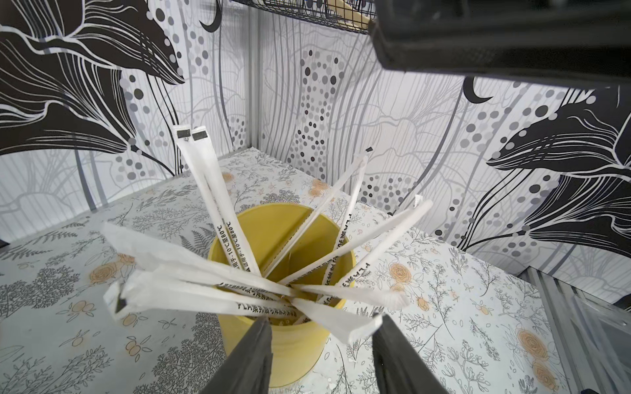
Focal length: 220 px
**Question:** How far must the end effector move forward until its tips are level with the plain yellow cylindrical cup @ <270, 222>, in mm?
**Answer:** 124 mm.

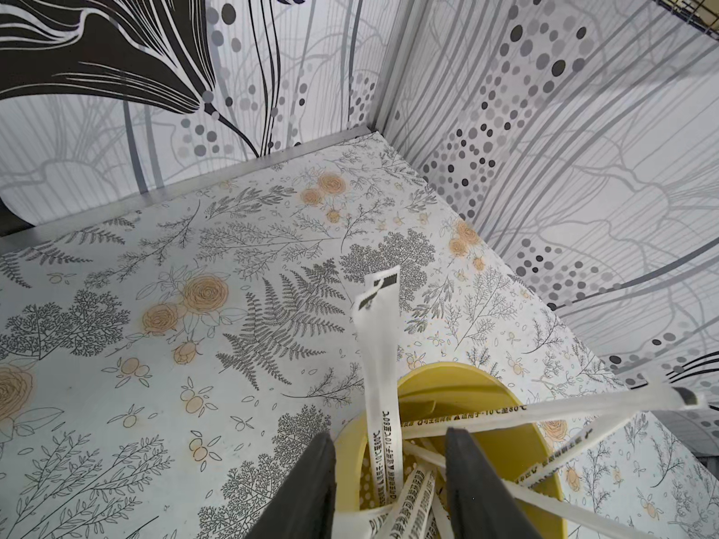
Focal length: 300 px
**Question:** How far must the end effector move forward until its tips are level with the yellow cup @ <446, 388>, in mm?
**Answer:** 80 mm.

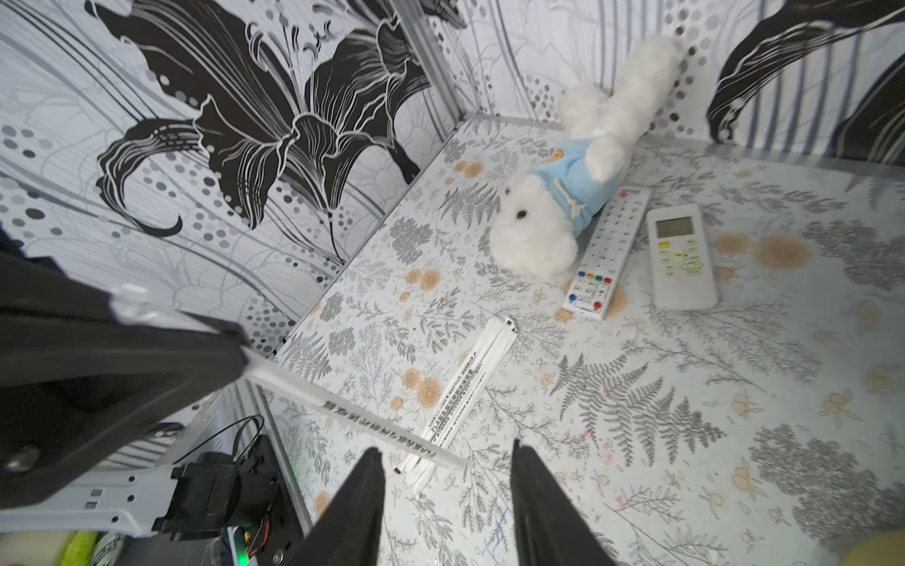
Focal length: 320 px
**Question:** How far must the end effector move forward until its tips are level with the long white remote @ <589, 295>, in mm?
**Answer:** 281 mm.

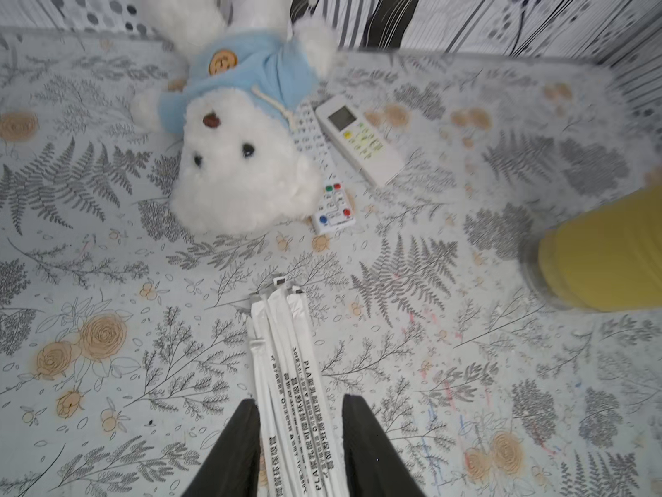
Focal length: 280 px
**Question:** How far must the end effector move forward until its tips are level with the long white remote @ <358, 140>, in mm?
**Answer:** 319 mm.

